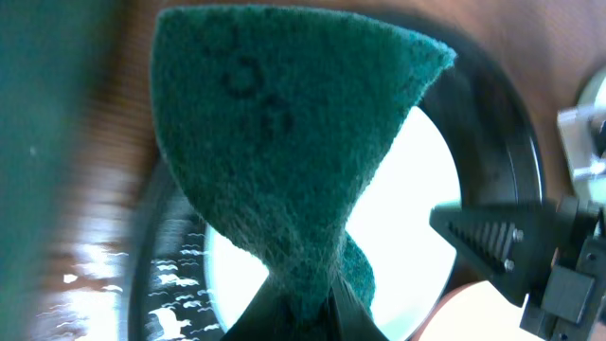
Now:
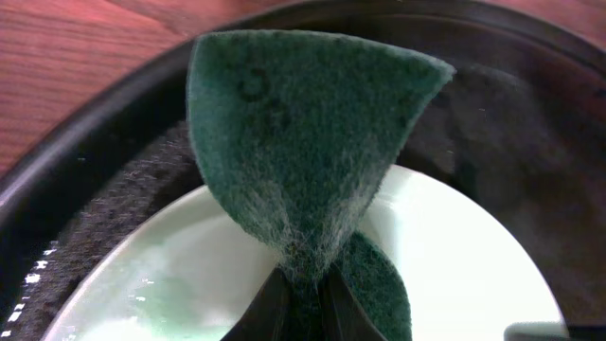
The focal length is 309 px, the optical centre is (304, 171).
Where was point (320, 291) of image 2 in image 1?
on the gripper
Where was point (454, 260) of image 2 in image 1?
[406, 168]
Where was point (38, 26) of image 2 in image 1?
out of view
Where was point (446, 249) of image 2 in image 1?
[403, 161]
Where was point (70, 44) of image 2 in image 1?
out of view
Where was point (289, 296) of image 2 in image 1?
on the gripper
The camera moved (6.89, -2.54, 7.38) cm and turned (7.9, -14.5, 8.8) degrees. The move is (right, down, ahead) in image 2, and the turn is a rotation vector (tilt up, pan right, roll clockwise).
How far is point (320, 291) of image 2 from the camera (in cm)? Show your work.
Same point in image 1: it moves with the camera, so can't triangulate
Depth ≈ 8.1 cm
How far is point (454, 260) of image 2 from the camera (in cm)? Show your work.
Same point in image 1: (406, 168)
Lens distortion: small
Without the rotation = (406, 168) rotated by (-7.9, 14.5, -8.8) degrees = (505, 189)
Disparity in y = 189 − 260 = -71 px
Pixels from centre = 189 − 171 = 18 px
Depth = (focal length × move down − pixels from centre × move ahead) / disparity = (309 × (-2.54) − 18 × 7.38) / (-71) = (-784.86 − 132.84) / (-71) = -917.7 / (-71) = 12.9 cm
